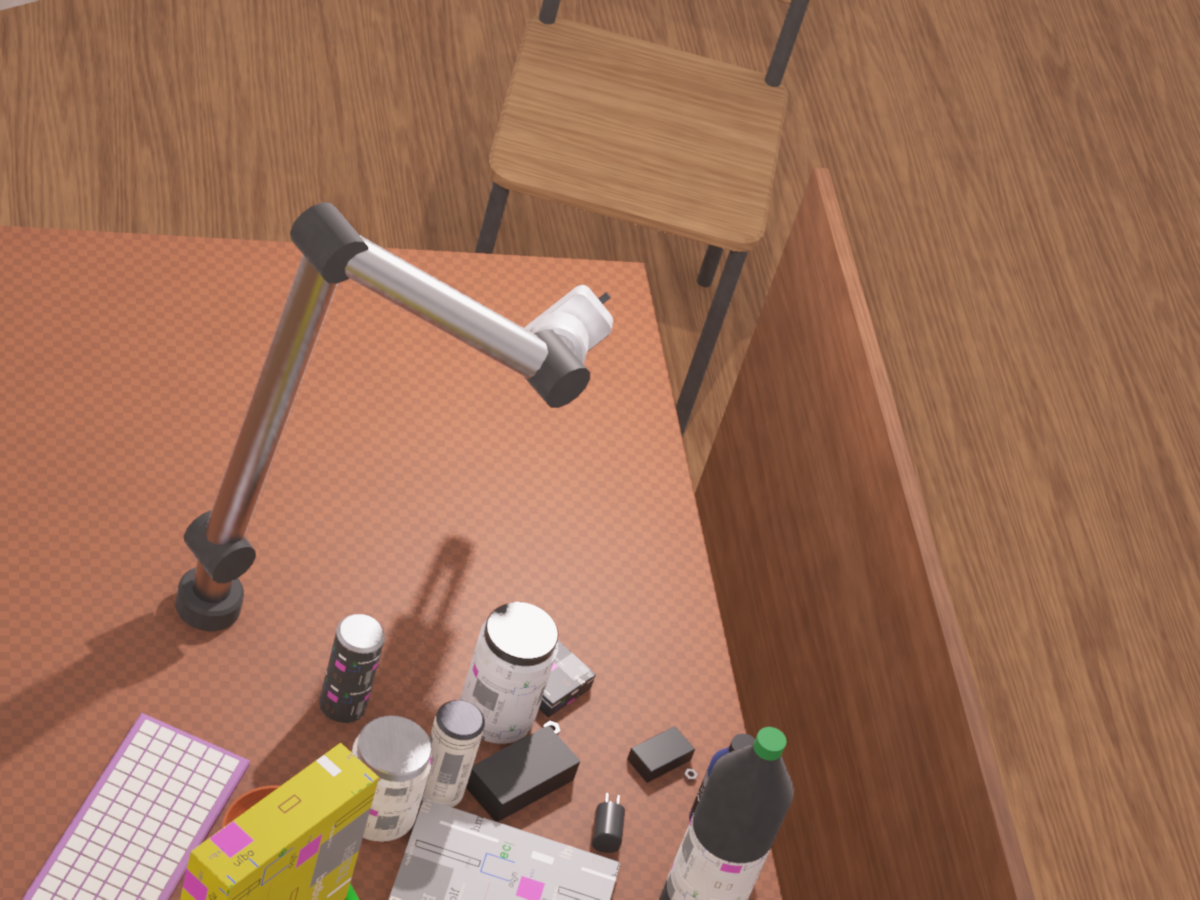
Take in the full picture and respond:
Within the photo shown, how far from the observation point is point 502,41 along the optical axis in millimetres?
5492

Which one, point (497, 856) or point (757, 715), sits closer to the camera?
point (497, 856)

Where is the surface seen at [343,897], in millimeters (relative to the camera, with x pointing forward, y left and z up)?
(3033, 261, -455)

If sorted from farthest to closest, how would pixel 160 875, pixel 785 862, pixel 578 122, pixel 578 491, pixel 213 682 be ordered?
pixel 578 122 → pixel 785 862 → pixel 578 491 → pixel 213 682 → pixel 160 875

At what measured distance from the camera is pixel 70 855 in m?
3.076

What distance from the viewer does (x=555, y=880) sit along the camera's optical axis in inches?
125.57

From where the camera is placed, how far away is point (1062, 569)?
4.889 m

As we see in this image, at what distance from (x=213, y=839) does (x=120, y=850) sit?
327mm

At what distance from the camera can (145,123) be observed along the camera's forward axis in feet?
16.829

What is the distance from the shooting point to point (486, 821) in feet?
10.570

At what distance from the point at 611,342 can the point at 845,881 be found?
2.427 feet

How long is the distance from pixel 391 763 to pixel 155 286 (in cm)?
84.3

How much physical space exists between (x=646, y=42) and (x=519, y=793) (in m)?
1.917

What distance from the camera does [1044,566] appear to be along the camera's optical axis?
4884 mm

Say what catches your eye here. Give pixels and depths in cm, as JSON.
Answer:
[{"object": "can", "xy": [453, 751], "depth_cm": 315.9}, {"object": "keyboard", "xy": [142, 818], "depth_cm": 312.6}]

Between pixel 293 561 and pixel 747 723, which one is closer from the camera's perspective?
pixel 293 561

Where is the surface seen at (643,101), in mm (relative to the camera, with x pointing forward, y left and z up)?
(4735, -69, 554)

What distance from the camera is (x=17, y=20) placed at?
17.180ft
